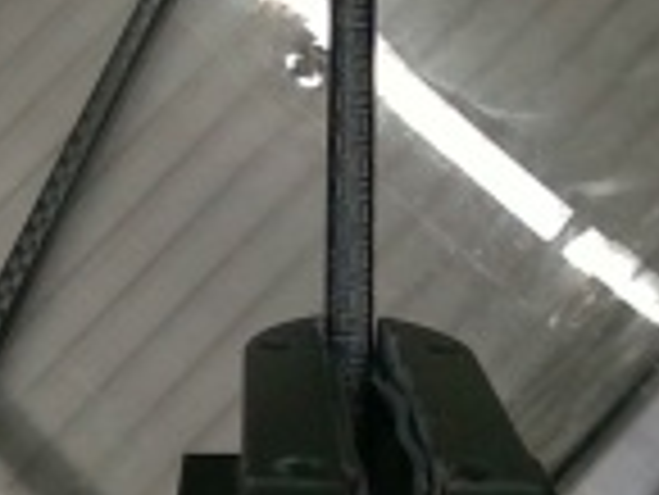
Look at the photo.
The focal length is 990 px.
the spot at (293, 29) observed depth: 203mm
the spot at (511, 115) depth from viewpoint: 199mm
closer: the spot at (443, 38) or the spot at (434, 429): The spot at (434, 429)
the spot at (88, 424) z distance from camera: 192mm
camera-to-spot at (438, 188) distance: 198mm
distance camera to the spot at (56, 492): 190mm
